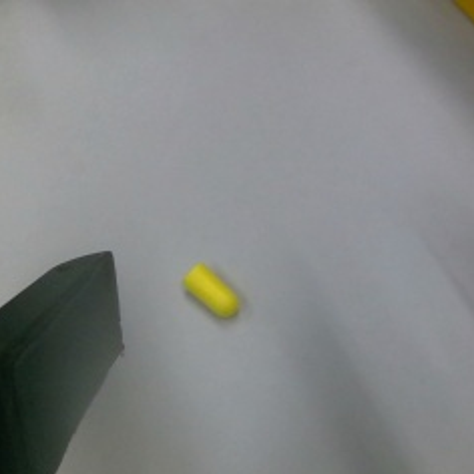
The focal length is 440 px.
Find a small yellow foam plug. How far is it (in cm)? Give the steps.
Pixel: (203, 286)
Edges: (190, 271), (234, 315)
Size in pixels = sqrt((234 - 190)**2 + (315 - 271)**2) = 62 px
Actual size ~ 2.6 cm
Distance = focal length * actual size / size in pixels = 440 * 2.6 / 62 = 18.5 cm
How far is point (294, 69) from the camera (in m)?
0.26
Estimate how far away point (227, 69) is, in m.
0.26
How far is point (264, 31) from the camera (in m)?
0.28
